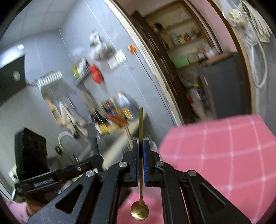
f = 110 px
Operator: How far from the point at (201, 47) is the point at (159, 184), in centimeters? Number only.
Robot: 208.1
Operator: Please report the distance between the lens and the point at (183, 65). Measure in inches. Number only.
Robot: 59.1
